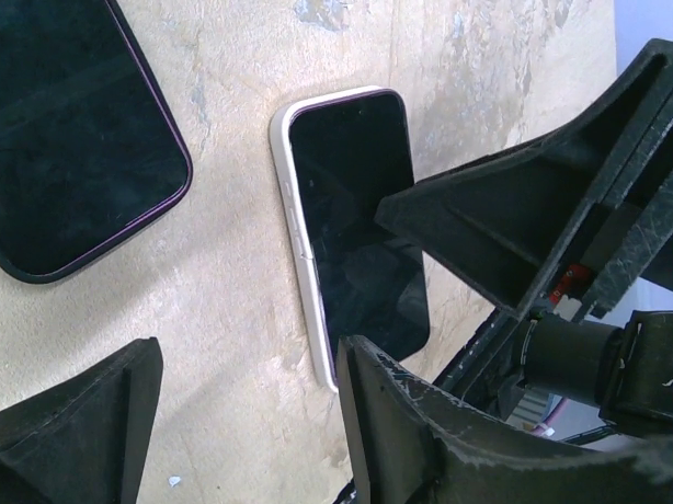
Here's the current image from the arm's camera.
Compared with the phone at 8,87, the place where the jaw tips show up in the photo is lower.
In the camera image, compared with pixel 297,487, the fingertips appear higher.
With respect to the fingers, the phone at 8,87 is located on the left.
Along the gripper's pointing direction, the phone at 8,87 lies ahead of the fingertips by 51 millimetres.
